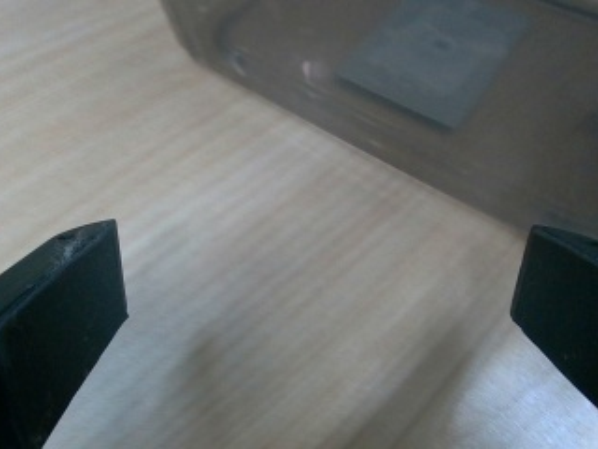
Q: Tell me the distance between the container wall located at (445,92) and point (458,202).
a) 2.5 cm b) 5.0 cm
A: b
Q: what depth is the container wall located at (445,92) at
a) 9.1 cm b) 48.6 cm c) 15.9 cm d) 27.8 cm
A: c
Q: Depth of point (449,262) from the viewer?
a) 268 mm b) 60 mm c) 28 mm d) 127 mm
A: d
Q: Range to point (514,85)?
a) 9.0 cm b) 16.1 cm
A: b
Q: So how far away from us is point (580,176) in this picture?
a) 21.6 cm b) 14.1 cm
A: b
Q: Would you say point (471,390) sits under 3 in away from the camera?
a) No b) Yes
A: a
